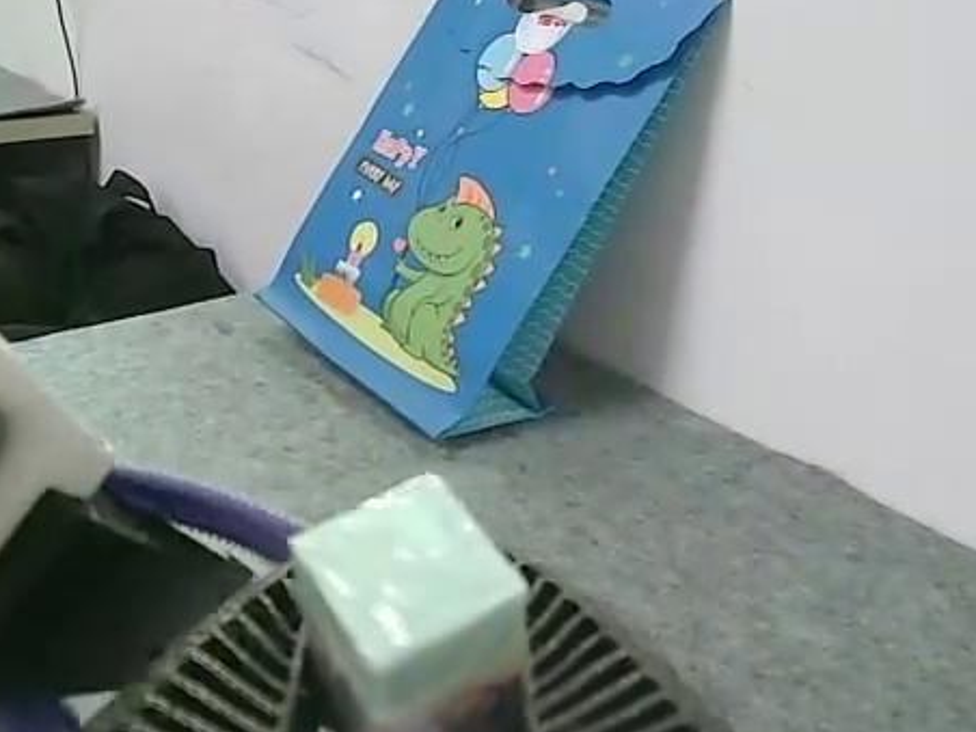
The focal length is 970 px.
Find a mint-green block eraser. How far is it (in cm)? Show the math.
Location: (413, 607)
Edge pixels: (365, 504), (457, 692)
Span in the image = √((457 − 365)² + (692 − 504)²) = 209 px
True span ≈ 2.3 cm
Depth = focal length × true span ÷ span in the image = 970 × 2.3 ÷ 209 = 10.7 cm
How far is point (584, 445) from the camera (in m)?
0.51
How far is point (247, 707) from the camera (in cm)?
9.7
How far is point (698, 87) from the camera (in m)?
0.51
